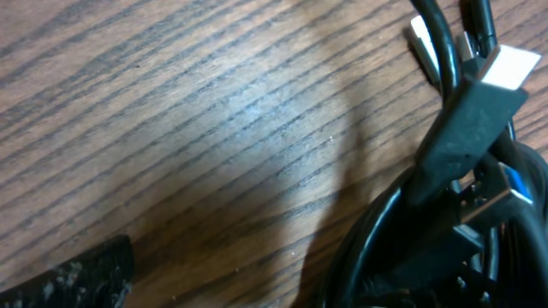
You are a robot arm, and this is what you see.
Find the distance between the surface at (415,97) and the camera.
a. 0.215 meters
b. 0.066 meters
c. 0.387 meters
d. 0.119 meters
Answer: d.
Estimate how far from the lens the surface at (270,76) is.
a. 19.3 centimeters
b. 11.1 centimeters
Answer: b.
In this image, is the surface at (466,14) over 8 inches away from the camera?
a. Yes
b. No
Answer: b.
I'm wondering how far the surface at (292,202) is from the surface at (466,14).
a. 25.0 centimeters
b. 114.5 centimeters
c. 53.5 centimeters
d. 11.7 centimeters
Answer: d.
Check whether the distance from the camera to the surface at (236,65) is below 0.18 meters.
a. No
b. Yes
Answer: b.
